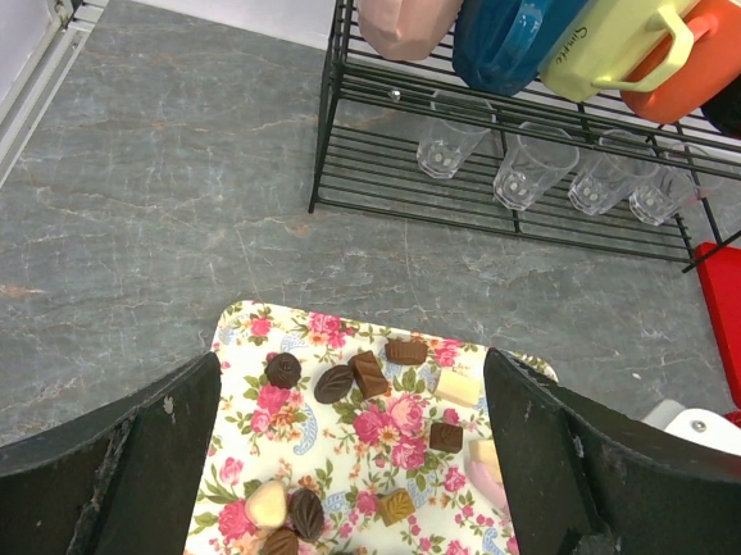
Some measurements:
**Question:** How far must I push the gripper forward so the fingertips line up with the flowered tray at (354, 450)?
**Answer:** 7.8 centimeters

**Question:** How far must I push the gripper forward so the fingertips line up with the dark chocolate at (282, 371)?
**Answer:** 12.9 centimeters

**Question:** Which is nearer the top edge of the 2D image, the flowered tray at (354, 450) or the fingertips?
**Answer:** the fingertips

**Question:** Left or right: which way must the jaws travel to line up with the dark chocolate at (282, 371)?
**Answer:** left

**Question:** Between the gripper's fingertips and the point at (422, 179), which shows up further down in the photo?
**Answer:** the gripper's fingertips

